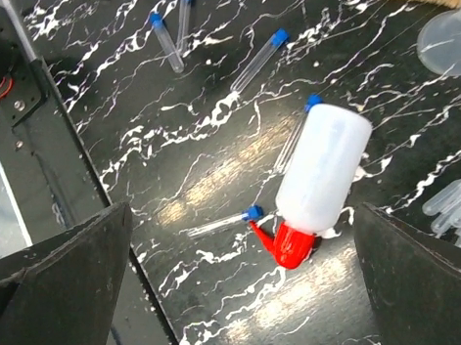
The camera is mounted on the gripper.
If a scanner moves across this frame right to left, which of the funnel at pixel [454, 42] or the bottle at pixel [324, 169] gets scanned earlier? the funnel
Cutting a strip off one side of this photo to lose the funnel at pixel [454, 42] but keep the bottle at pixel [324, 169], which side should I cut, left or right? right
